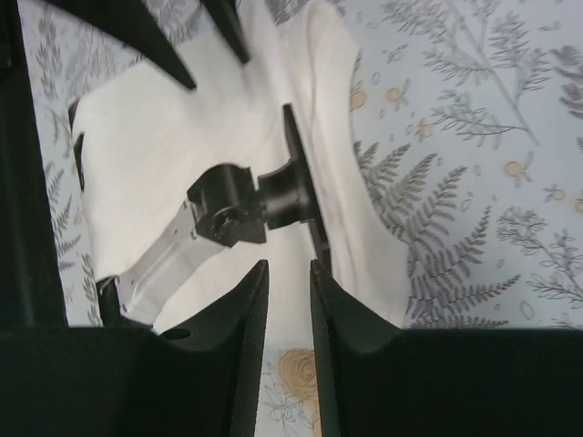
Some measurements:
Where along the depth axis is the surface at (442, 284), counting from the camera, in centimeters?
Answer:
It's 22.3 cm away.
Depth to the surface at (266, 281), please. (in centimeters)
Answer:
Estimated at 12.7 cm.
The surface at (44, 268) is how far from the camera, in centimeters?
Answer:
36.3 cm.
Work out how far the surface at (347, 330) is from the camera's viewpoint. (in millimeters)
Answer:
The depth is 78 mm.
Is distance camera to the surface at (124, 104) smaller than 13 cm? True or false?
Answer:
False.
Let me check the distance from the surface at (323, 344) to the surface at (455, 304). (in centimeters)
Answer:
That's roughly 16.2 cm.
